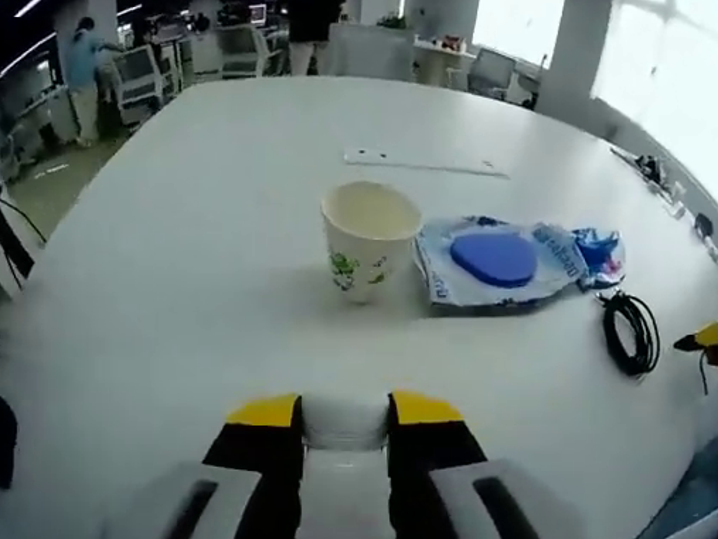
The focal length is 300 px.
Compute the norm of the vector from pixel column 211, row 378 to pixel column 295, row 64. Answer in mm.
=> 2582 mm
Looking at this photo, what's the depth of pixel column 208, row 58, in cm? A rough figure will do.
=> 346 cm
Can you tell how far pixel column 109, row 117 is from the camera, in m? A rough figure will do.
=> 2.12 m
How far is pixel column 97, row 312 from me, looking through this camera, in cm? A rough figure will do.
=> 21 cm
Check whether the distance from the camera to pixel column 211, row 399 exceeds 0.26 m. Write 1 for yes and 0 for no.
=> 0
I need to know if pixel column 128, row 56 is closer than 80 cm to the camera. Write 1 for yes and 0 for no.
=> 0
